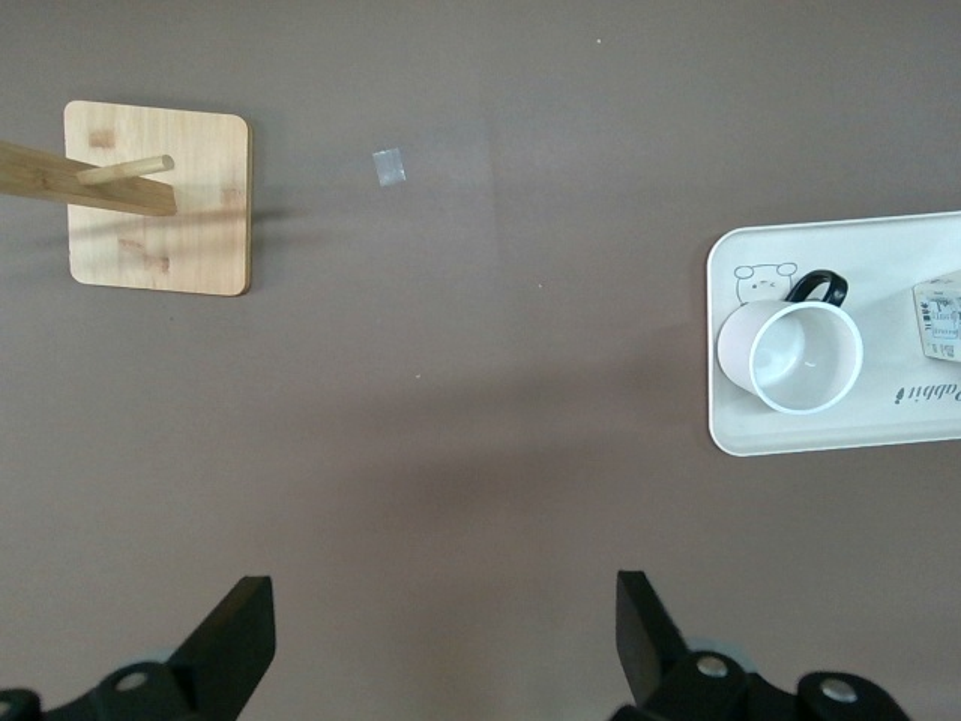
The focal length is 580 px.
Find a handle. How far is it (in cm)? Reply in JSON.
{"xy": [816, 277], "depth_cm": 53.6}
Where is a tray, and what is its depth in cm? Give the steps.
Location: (906, 397)
Opposite edges: (827, 223), (844, 446)
Span in pixels = sqrt((844 - 827)**2 + (446 - 223)**2) = 224 px
Physical span ~ 22.0 cm
Distance = focal length * physical span / span in pixels = 580 * 22.0 / 224 = 57.0 cm
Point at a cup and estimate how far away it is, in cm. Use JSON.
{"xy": [792, 352], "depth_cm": 56.2}
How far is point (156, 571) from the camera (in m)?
0.592
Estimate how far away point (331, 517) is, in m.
0.584
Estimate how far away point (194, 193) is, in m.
0.521
